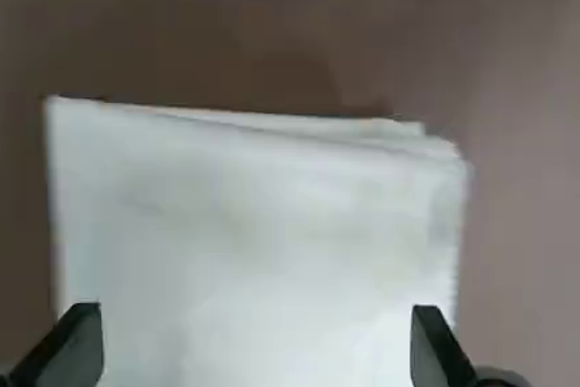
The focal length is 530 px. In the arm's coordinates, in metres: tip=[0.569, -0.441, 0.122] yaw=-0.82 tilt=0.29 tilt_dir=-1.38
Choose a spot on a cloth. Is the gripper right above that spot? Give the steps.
Cloth: pixel (256, 253)
Going straight down, the gripper lands at: (224, 199)
Gap right in the picture ≈ 0.014 m
Gap up in the picture ≈ -0.029 m
Picture right, in the arm's axes = (cos(yaw), sin(yaw)) = (cos(-0.82), sin(-0.82)) = (0.682, -0.731)
Picture up, in the arm's axes = (-sin(yaw), cos(yaw)) = (0.731, 0.682)
Move = gap right * picture right + gap up * picture up = 0.014 * (0.682, -0.731) + (-0.029) * (0.731, 0.682) = (-0.012, -0.030) m
Target = tip + move = (0.569, -0.441) + (-0.012, -0.030) = (0.557, -0.471) m
Length of the move = sqrt((-0.012)^2 + (-0.030)^2) = 0.032 m
Lined up (within 0.02 m)? 0.032 >= 0.02, so no
